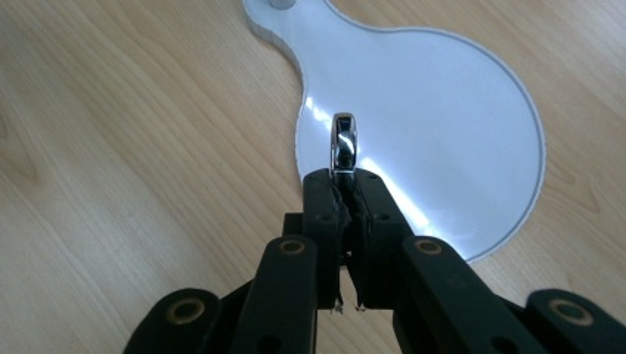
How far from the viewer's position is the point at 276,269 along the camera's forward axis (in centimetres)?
6.5

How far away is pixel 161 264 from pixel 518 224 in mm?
239

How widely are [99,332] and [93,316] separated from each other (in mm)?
11

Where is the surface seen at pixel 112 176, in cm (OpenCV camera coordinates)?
(-14.1, 0.0, 22.6)

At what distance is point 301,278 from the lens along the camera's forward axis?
62 millimetres

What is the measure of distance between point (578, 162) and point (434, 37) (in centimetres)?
13.7

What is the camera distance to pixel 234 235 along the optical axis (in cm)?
22.0

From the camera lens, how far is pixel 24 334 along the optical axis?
0.211 m

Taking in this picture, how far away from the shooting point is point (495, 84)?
226mm

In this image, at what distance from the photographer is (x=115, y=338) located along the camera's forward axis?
210 millimetres

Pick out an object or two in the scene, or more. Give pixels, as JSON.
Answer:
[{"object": "silver ring", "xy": [343, 142]}]

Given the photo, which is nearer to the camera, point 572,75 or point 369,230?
point 369,230

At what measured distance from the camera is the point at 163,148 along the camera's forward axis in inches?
9.02

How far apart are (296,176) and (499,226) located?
5.48 inches

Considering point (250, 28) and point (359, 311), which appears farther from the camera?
point (250, 28)

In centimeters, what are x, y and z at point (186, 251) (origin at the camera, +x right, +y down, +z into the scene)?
(-8.6, 5.1, 21.8)

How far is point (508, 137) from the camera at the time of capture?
220 mm

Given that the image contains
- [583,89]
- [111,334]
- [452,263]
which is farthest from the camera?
[583,89]
